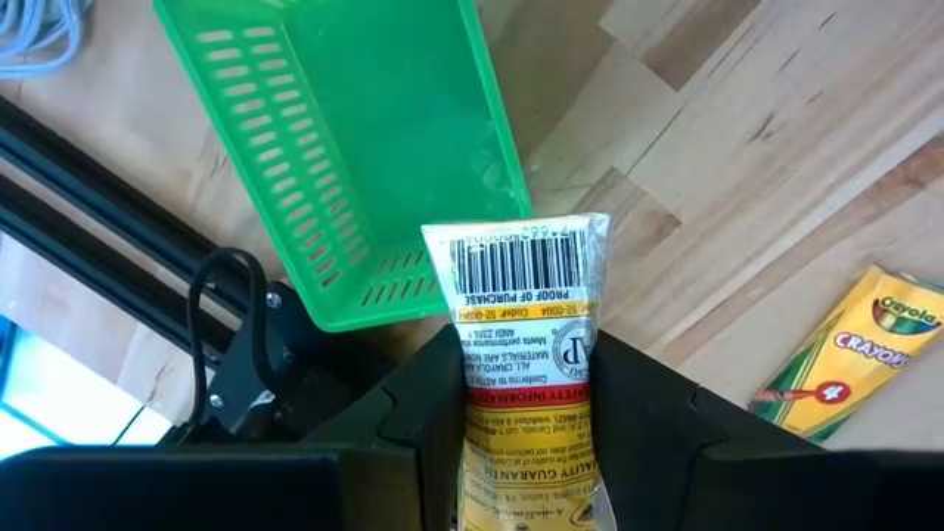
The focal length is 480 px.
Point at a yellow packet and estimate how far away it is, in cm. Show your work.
Pixel: (879, 326)
Edge pixels: (819, 327), (883, 384)
Span in pixels = sqrt((883 - 819)^2 + (384 - 327)^2) = 86 px
Physical span: about 3.8 cm
Distance = focal length * physical span / span in pixels = 480 * 3.8 / 86 = 21.2 cm
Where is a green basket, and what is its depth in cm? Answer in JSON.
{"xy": [345, 83], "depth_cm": 22.7}
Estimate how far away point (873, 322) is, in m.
0.208
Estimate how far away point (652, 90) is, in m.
0.201
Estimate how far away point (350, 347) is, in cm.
27.9
